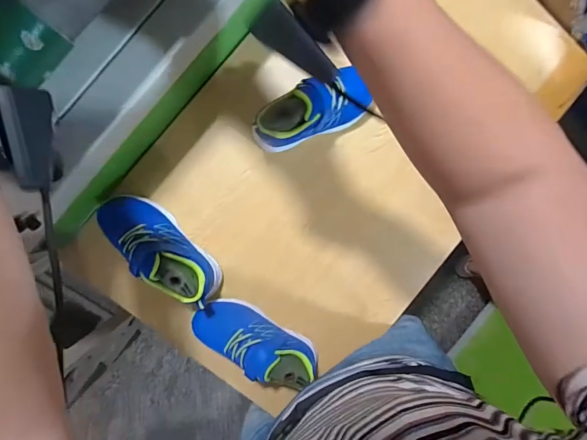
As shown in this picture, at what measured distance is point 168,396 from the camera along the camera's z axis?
1.34 m

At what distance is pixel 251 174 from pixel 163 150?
133 millimetres

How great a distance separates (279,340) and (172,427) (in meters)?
1.08

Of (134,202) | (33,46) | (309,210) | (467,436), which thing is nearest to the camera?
(467,436)

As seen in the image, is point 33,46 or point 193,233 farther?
point 193,233

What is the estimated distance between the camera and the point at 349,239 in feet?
1.95

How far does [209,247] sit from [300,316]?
7.12 inches

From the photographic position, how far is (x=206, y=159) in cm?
57.6

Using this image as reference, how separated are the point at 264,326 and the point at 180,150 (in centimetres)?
29.3

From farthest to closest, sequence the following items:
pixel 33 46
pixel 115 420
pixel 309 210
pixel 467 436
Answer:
pixel 115 420 > pixel 309 210 > pixel 33 46 > pixel 467 436

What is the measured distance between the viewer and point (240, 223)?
1.938ft

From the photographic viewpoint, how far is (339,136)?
569 millimetres

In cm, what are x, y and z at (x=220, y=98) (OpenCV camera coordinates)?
(-11.0, -18.6, 56.9)

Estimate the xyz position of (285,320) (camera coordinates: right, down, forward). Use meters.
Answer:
(-0.012, 0.161, 0.587)

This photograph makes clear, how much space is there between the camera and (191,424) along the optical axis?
1.37m

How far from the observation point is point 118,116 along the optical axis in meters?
0.45

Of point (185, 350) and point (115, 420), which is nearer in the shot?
point (185, 350)

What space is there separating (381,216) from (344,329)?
0.19 metres

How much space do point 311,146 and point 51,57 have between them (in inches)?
13.32

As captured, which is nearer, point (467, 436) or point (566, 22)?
point (467, 436)

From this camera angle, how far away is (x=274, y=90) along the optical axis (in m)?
0.57

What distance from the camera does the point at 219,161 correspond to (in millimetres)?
578

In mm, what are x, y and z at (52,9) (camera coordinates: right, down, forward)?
(-198, -174, 318)
